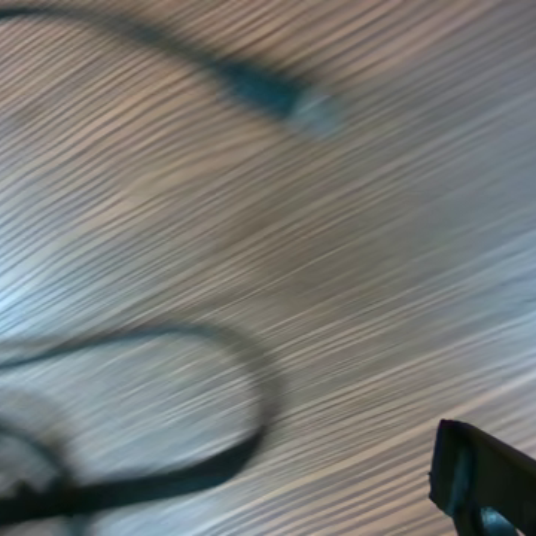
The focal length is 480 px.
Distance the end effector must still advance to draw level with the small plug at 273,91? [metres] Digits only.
0.101
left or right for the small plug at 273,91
right
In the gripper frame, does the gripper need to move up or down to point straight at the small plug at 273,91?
up
